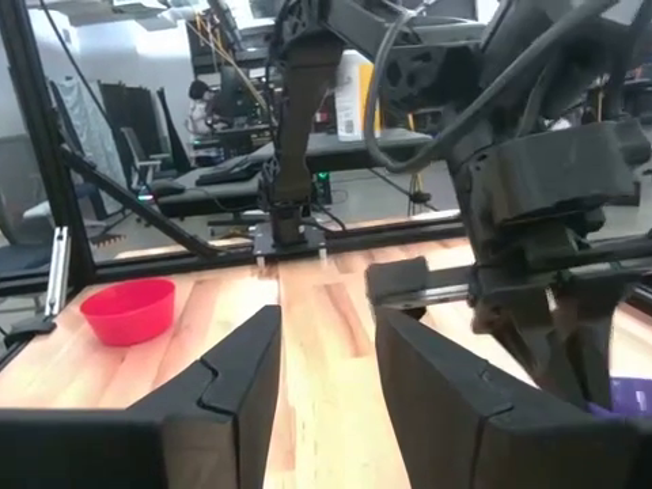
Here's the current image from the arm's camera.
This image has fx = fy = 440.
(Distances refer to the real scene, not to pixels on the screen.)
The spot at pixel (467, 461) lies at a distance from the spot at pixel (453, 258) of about 645 mm.
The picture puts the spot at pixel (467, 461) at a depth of 65 mm.
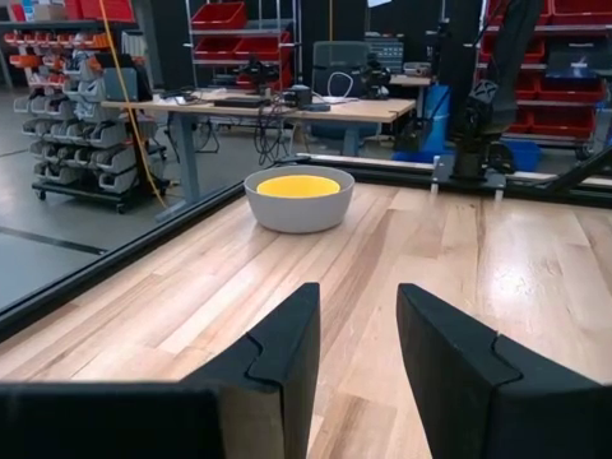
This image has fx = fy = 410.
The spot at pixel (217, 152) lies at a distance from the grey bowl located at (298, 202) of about 3767 mm.
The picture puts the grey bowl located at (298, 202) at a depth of 548 mm.
